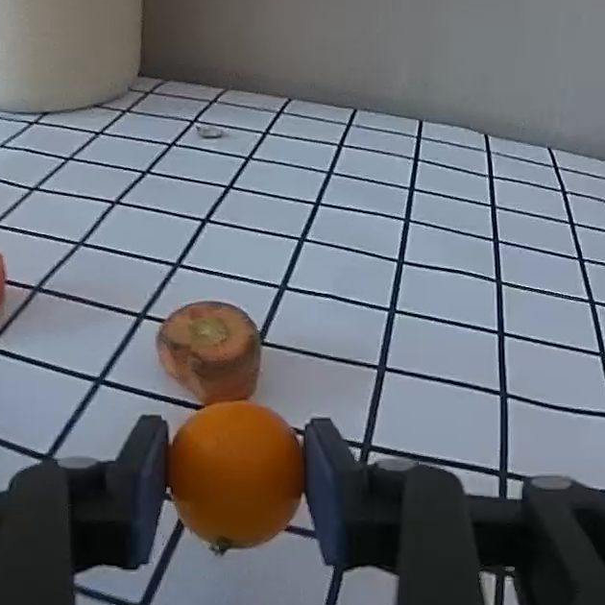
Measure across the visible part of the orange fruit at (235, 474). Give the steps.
Actual size ≈ 2.8 cm
Opposite edges: (225, 401), (246, 547)
Size in the image = sqrt((246 - 225)^2 + (547 - 401)^2) = 148 px
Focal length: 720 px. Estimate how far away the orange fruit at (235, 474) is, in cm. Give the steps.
Distance from the camera = focal length * actual size / size in the image = 720 * 2.8 / 148 = 13.6 cm
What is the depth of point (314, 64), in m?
0.495
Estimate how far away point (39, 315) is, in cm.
27.3
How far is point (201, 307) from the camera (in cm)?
24.6
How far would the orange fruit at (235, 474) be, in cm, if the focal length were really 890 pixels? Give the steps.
Distance from the camera = focal length * actual size / size in the image = 890 * 2.8 / 148 = 16.8 cm
